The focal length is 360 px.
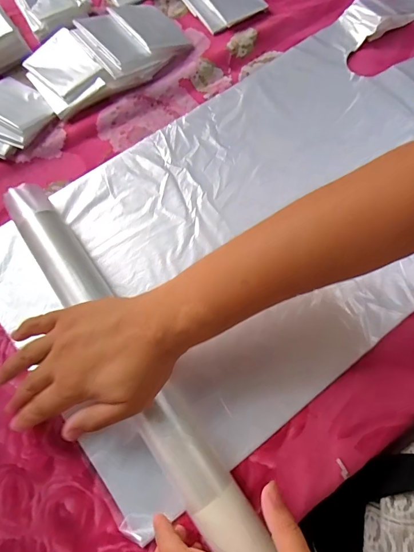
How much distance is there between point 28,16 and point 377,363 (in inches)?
20.95

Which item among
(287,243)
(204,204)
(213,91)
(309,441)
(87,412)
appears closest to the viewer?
(287,243)

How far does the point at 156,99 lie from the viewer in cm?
40.1

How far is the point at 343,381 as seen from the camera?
1.015 ft

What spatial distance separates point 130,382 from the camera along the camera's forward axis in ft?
0.787

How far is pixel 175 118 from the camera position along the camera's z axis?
39.8 cm

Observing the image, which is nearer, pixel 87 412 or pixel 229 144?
pixel 87 412

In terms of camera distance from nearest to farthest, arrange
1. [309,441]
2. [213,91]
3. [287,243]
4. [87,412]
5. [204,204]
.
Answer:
[287,243]
[87,412]
[309,441]
[204,204]
[213,91]

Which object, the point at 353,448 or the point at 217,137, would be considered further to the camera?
the point at 217,137

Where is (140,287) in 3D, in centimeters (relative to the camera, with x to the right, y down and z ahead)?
(-6.2, 1.0, 33.6)

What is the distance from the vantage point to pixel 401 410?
30.4 centimetres

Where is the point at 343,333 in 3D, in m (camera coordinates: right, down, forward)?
(0.122, 0.051, 0.320)

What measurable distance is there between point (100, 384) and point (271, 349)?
0.149 metres

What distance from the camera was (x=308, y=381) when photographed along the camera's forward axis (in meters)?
0.309

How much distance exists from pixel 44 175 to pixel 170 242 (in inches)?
6.02

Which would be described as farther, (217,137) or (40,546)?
(217,137)

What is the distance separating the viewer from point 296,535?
226 mm

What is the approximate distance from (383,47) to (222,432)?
45.7 cm

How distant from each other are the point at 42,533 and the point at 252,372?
0.663 feet

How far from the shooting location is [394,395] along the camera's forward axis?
307mm

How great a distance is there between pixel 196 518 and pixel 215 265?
0.574 feet

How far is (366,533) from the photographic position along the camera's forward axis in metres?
0.329

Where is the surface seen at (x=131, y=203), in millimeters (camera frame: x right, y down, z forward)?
(-76, -73, 364)
